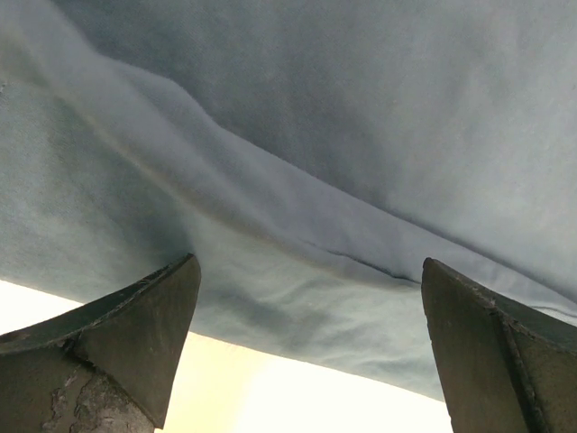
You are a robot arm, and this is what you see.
**For the log: distance between the hem at x=310, y=299 and pixel x=458, y=44?**
0.126 meters.

**Range to the hem at x=310, y=299?**
0.190 meters.

**What's the camera's distance to pixel x=141, y=207?**
0.145 meters.

**the depth at pixel x=141, y=270?**
0.159 meters.

**please estimate depth for pixel x=380, y=205**
0.168 meters.

**Which one is closer up, pixel x=284, y=210 or pixel x=33, y=67?**
Pixel x=33, y=67.

**From where this photo was taken, how far away is pixel x=458, y=44?**
0.138 meters.

**Tell me the distance from the viewpoint to pixel x=328, y=86.**
0.136 meters.

